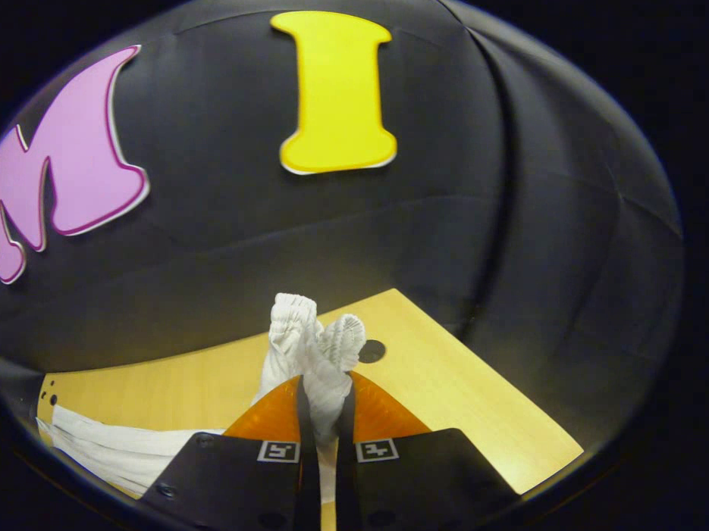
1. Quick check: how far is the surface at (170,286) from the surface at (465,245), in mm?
Roughly 745 mm in a straight line.
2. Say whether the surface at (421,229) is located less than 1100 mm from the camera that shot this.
Yes.
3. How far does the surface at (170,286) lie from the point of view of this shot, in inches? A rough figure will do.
It's about 13 in away.
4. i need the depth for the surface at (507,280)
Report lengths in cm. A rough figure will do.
The surface at (507,280) sits about 62 cm away.
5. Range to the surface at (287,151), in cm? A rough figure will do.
That's 30 cm.
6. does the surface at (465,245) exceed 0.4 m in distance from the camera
Yes.
